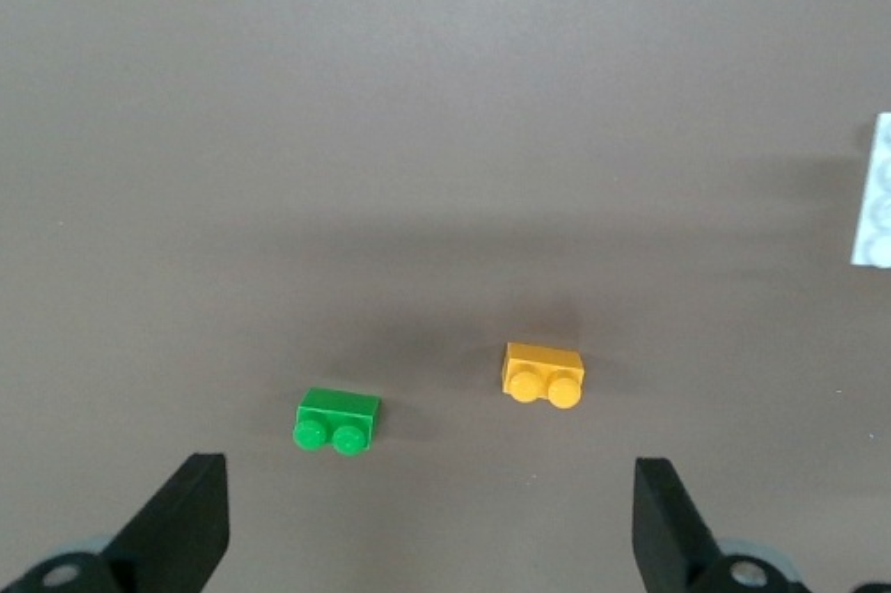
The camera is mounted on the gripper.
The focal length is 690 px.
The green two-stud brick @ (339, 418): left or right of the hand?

left

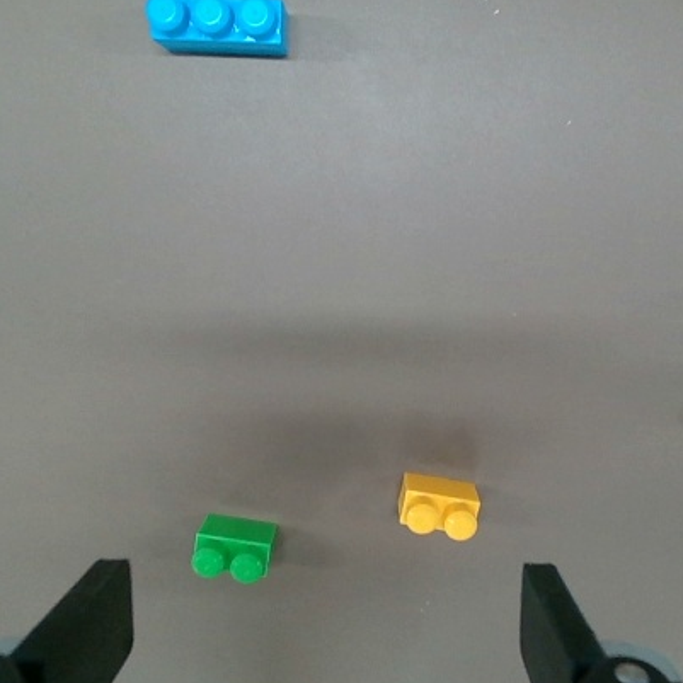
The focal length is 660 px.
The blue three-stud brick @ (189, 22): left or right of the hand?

left

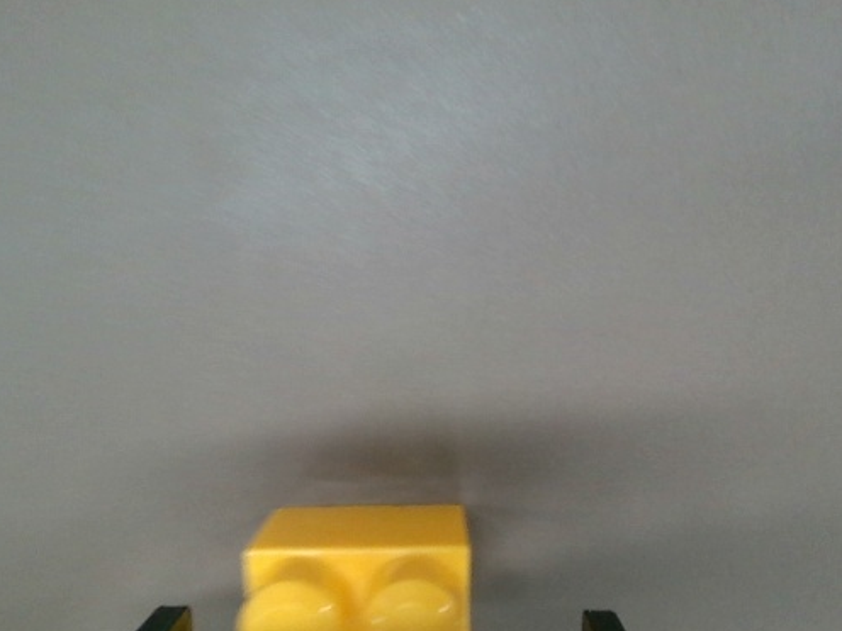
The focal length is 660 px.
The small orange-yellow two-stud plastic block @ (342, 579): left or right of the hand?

left

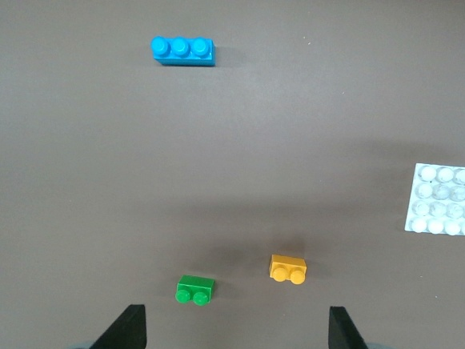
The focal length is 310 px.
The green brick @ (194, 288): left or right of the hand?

left

